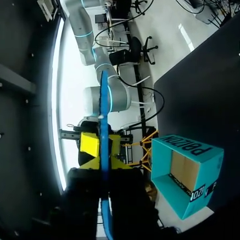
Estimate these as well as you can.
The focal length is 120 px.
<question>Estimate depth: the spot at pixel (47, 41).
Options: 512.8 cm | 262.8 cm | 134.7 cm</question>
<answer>262.8 cm</answer>
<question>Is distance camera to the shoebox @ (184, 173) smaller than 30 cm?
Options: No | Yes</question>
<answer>No</answer>
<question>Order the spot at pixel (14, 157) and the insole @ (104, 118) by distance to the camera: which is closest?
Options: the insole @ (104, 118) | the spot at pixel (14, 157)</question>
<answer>the insole @ (104, 118)</answer>
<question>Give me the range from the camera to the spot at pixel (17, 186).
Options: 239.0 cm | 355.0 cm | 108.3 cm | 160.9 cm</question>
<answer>160.9 cm</answer>
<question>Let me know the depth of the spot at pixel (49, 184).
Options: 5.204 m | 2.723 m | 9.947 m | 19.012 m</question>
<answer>2.723 m</answer>
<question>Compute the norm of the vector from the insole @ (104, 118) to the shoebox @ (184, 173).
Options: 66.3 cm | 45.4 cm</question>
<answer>66.3 cm</answer>
